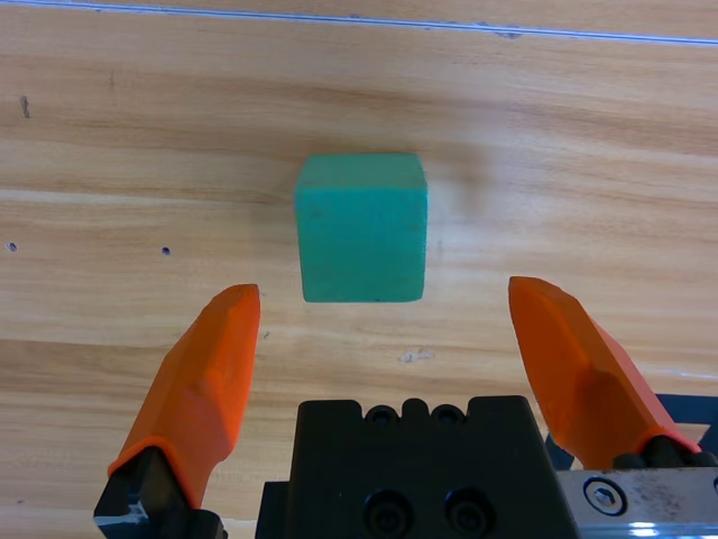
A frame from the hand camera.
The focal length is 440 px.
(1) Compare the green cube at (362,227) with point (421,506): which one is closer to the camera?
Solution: point (421,506)
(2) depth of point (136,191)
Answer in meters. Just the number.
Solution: 0.175
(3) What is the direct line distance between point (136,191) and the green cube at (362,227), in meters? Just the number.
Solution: 0.100
